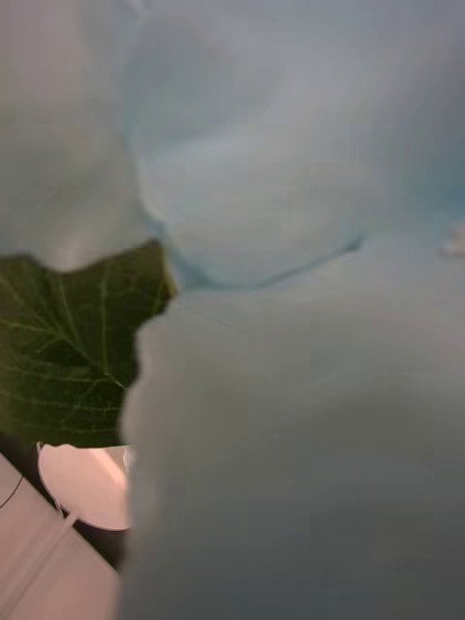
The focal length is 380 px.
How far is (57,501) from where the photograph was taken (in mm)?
1717

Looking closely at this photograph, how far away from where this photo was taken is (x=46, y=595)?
1490 mm

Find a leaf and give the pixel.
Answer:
(68,349)

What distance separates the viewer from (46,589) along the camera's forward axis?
4.928ft

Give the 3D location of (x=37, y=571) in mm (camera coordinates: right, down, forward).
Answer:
(-784, 1062, 1526)

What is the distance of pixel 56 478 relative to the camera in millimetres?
1660

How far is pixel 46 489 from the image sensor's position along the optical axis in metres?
1.722

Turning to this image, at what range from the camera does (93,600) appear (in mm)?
1610

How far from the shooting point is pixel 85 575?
1663 mm

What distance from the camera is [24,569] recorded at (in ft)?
4.898

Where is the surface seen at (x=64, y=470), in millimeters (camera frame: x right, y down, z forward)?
(-717, 694, 1631)
